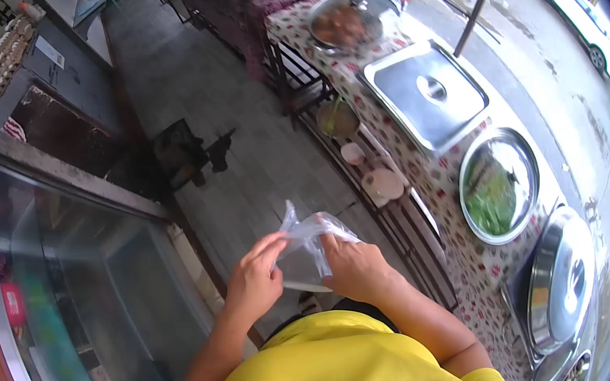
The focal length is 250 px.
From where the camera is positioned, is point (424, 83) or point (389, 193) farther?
point (389, 193)

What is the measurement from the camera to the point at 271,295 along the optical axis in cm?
31.0

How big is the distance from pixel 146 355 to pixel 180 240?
0.698 metres

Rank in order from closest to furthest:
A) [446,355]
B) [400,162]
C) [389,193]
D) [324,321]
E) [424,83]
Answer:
[446,355], [324,321], [424,83], [400,162], [389,193]

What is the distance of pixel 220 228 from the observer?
1.300m

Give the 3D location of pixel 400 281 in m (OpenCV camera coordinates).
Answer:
(0.122, 0.112, 0.285)

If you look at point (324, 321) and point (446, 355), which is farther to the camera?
point (324, 321)

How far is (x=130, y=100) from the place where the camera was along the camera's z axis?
158.4cm

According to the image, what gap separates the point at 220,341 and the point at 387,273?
0.236 metres

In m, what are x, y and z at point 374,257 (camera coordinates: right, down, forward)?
(0.092, 0.085, 0.309)

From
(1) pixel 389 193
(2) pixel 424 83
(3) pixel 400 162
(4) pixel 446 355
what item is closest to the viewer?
(4) pixel 446 355

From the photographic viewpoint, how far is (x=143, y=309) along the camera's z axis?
3.096 feet

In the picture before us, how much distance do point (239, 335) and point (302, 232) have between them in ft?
0.621

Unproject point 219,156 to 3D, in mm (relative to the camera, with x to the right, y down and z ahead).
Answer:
(-524, -210, 1470)

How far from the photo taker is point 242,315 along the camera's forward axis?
287 millimetres

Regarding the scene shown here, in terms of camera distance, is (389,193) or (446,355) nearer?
(446,355)

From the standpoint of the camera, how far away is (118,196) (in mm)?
804

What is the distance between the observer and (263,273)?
30.3cm

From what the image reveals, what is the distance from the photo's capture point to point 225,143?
1.504 meters

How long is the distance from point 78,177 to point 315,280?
2.791 ft

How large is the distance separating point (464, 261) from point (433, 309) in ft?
1.307

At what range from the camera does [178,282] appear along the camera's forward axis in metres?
1.007

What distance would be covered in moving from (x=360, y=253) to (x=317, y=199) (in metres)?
1.068
